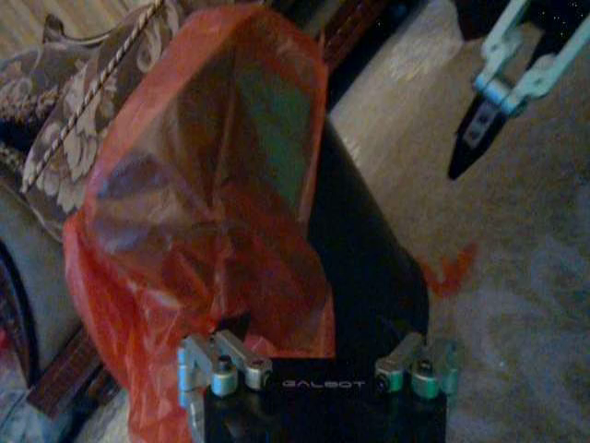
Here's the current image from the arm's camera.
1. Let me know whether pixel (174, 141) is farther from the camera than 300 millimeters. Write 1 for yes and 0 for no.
0
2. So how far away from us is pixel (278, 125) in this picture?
~199 millimeters
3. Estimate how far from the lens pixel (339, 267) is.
~273 millimeters
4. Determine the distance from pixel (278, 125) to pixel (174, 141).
~65 millimeters
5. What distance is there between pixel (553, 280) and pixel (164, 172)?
~299 millimeters
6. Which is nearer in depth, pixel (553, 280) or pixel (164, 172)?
pixel (164, 172)
